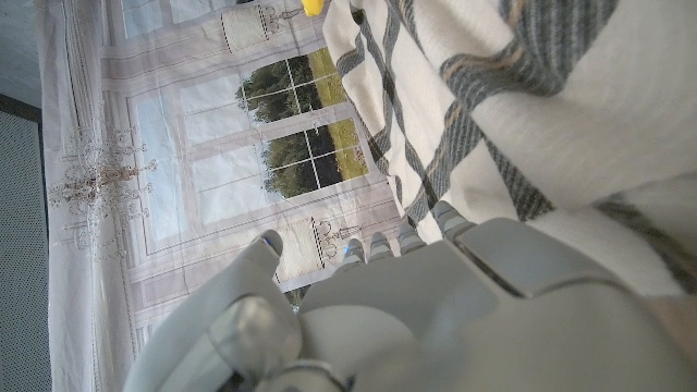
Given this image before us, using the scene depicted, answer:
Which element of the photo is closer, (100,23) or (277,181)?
(277,181)

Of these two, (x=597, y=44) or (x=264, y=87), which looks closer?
(x=597, y=44)

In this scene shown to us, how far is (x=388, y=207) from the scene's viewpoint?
0.571 metres

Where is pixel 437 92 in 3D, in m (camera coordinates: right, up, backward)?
(0.085, 0.091, -0.219)

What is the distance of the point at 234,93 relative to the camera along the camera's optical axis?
0.636m

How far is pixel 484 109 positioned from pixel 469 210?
111 mm

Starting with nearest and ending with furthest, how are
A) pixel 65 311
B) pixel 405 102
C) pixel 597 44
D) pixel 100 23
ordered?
pixel 597 44, pixel 405 102, pixel 65 311, pixel 100 23

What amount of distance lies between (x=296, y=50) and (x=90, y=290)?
0.730 m

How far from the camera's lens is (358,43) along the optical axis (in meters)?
0.467

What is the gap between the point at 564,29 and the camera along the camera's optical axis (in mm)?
93

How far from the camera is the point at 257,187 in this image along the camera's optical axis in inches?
23.14

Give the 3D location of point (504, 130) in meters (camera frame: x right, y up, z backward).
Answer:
(0.072, 0.030, -0.108)

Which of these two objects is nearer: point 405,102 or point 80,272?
point 405,102

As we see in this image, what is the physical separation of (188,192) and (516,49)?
658 millimetres

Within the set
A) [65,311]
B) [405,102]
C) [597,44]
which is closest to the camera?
[597,44]

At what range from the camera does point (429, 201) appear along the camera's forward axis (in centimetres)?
32.2

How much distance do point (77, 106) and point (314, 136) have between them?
0.628 metres

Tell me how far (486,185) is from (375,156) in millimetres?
329

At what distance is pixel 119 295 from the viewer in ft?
1.822

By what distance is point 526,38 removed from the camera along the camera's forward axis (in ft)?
0.344

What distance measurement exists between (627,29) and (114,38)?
39.31 inches

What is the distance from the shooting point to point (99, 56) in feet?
2.149

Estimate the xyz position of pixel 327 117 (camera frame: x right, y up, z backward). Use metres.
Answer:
(-0.041, 0.201, -0.623)
